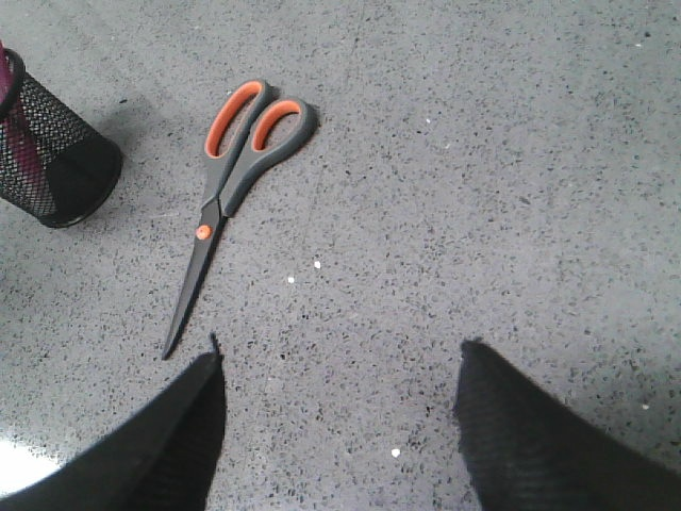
distance from fingertips to the scissors near <235, 169>	248 mm.
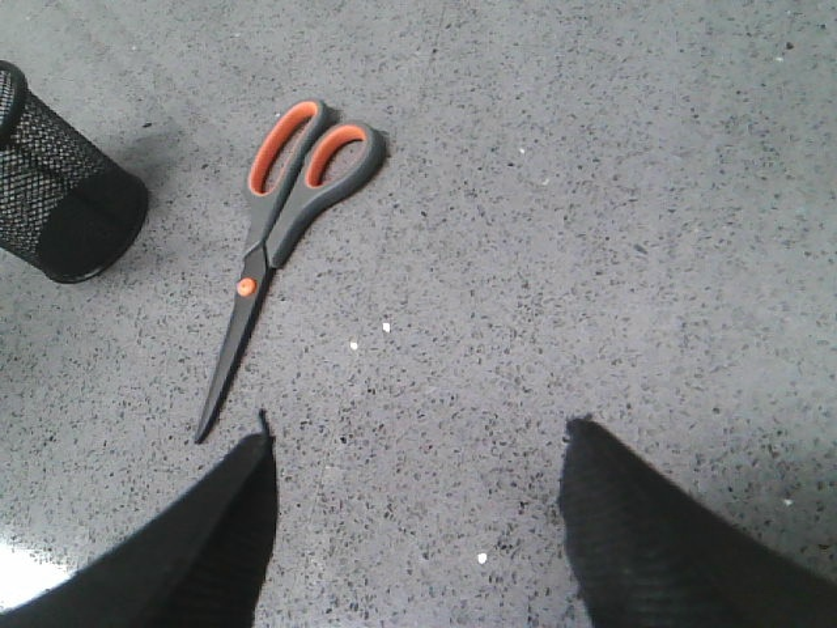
distance from fingertips to the scissors near <283, 208>	254 mm.
